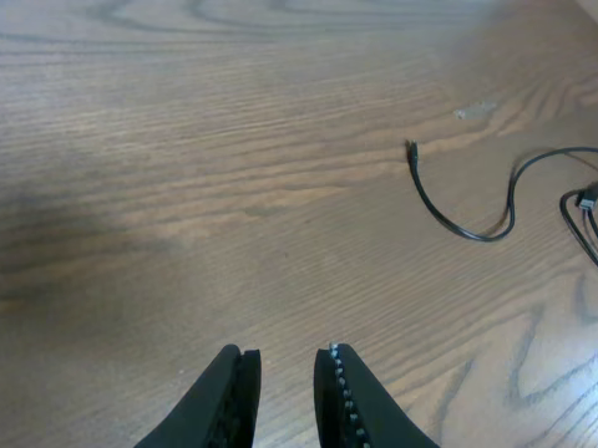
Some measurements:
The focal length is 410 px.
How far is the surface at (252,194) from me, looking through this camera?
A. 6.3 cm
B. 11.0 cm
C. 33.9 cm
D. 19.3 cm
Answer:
C. 33.9 cm
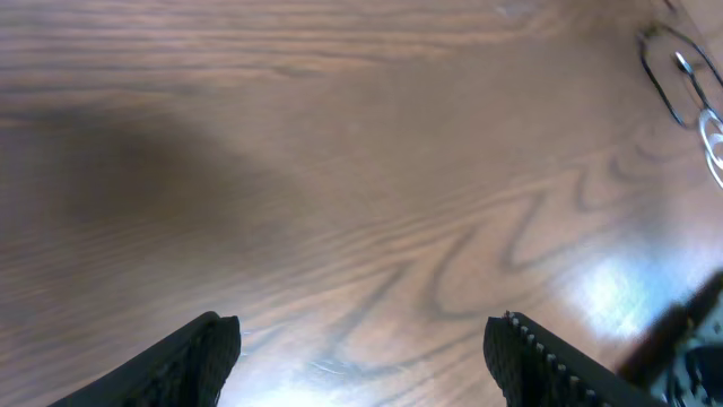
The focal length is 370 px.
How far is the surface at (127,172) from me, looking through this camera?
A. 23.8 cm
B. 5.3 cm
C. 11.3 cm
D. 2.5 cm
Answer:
A. 23.8 cm
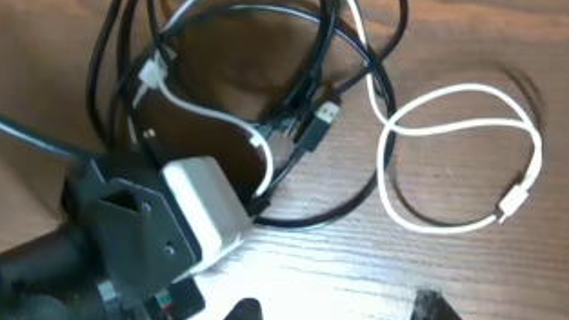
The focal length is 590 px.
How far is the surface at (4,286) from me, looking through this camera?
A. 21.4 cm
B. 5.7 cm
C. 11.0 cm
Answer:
A. 21.4 cm
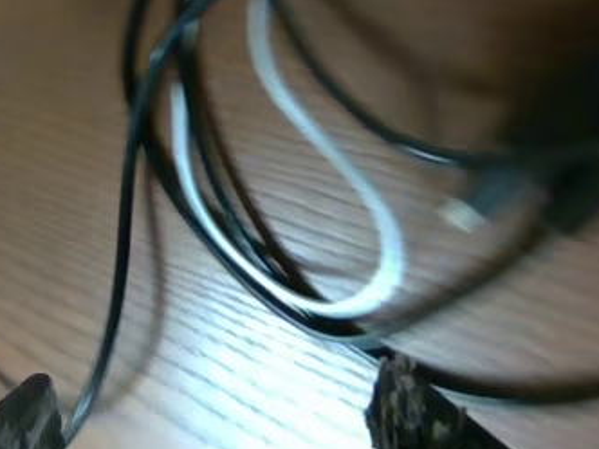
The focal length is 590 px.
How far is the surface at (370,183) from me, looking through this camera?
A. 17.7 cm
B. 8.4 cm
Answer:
A. 17.7 cm
